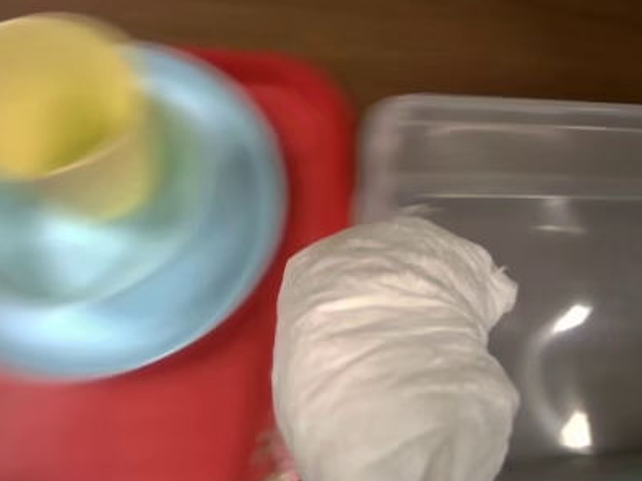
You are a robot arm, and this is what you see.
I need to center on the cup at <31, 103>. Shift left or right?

left

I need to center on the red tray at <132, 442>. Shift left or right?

left

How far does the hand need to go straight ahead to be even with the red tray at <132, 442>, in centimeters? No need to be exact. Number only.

12

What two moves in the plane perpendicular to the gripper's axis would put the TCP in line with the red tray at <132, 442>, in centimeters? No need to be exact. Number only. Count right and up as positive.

-13, -14

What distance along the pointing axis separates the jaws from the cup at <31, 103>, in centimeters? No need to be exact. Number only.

14

